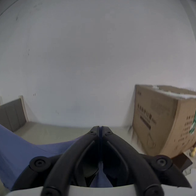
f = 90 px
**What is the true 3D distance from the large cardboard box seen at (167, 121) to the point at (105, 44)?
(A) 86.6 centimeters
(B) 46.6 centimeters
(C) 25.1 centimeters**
A

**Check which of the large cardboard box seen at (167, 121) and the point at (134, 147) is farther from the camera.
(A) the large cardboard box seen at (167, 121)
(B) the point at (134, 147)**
B

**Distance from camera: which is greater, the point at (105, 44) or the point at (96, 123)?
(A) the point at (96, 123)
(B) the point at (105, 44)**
A

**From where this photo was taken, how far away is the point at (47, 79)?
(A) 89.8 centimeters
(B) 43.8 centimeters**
A

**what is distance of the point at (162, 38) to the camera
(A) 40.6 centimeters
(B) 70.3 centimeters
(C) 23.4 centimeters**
B

